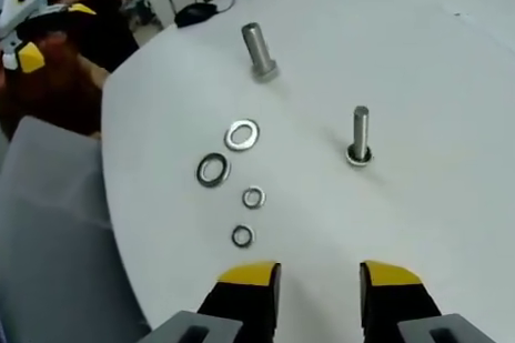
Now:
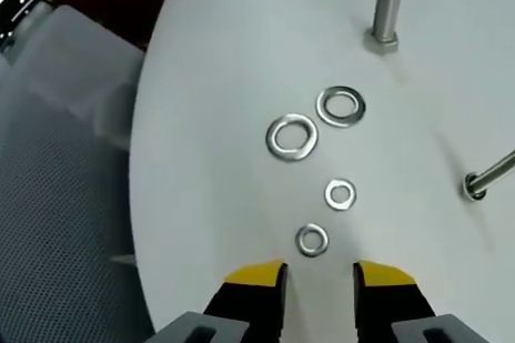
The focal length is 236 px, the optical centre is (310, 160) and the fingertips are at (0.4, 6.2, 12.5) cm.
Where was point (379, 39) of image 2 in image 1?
[261, 71]
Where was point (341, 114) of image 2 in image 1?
[243, 141]
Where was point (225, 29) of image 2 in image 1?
[153, 104]
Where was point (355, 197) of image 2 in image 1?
[265, 195]
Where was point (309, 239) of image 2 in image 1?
[241, 235]
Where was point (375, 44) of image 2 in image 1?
[260, 77]
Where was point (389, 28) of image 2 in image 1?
[265, 60]
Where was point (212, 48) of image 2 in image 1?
[147, 122]
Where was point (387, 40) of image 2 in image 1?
[268, 69]
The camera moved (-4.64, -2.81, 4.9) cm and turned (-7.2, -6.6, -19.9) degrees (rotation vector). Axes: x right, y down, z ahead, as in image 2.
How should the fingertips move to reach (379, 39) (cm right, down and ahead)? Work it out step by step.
In image 1: (261, 71)
Lens distortion: too large to triangulate
Estimated depth ≈ 18.2 cm
Right of the camera ≈ 6.0 cm
Down from the camera ≈ -10.6 cm
From the fingertips = (right, down, depth) - fingertips = (6.0, -10.6, 18.2) - (0.4, 6.2, 12.5) = (5.6, -16.8, 5.7) cm
Between the fingers? no
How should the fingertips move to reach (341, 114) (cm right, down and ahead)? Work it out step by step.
In image 1: (243, 141)
Lens distortion: small
Corrected for the turn = (243, 141) rotated by (7.2, 6.6, 19.9) degrees = (285, 95)
Shift in x = 285 - 341 = -56 px
Pixels from centre = 285 - 310 = -25 px
Depth = (focal length * move right - pixels from centre * move ahead) / shift = (236 * (-4.64) - (-25) * 4.9) / (-56) = (-1095.04 - (-122.5)) / (-56) = -972.54 / (-56) = 17.4 cm
Right of the camera = (x - centre x) * depth / focal length = (341 - 310) * 17.4 / 236 = 2.3 cm
Down from the camera = (y - centre y) * depth / focal length = (114 - 160) * 17.4 / 236 = -3.4 cm
From the fingertips = (right, down, depth) - fingertips = (2.3, -3.4, 17.4) - (0.4, 6.2, 12.5) = (1.9, -9.6, 4.9) cm
Between the fingers? no
